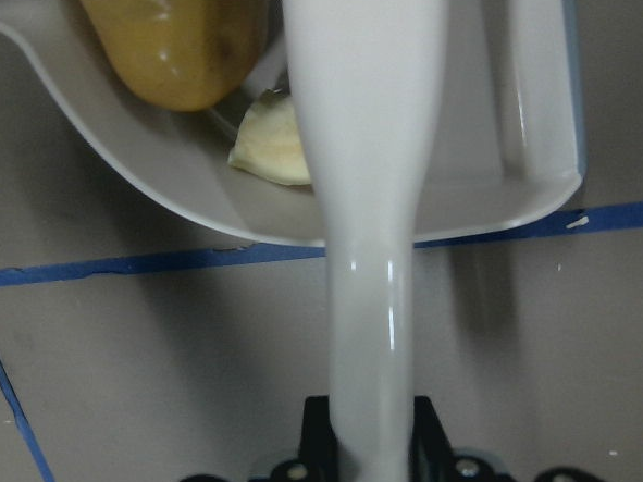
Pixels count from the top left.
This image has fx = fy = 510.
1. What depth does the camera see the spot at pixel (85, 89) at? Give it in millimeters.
Maybe 181 mm.
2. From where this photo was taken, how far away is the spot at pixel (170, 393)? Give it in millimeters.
It's about 288 mm away.
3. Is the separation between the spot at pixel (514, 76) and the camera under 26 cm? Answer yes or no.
Yes.
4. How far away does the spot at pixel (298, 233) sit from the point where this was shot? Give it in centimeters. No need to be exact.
The depth is 19 cm.
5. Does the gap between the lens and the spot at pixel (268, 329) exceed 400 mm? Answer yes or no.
No.
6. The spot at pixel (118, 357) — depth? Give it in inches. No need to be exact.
Looks like 11 in.
